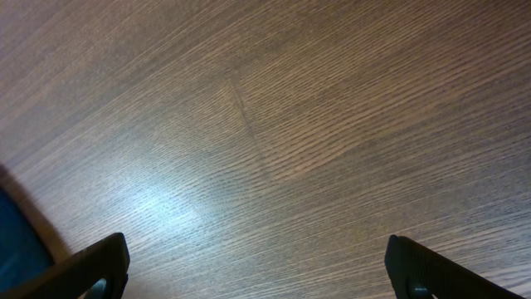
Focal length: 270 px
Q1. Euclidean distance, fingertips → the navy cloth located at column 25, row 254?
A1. 13.0 inches

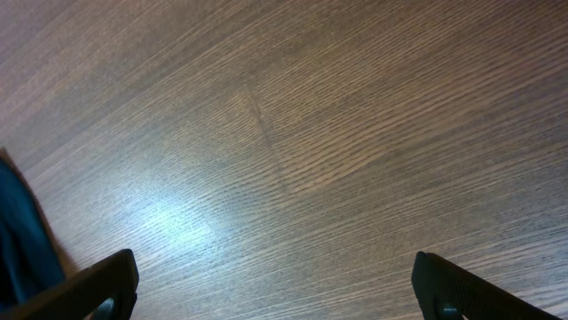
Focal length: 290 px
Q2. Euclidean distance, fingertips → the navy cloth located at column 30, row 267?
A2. 13.7 inches

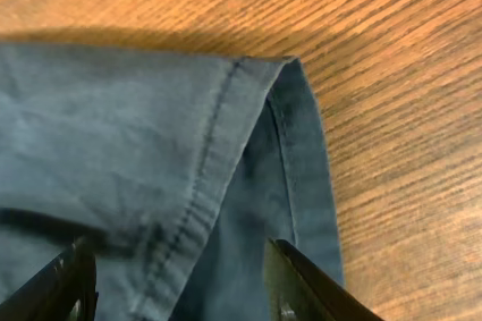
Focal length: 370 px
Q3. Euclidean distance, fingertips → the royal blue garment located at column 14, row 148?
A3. 3.1 inches

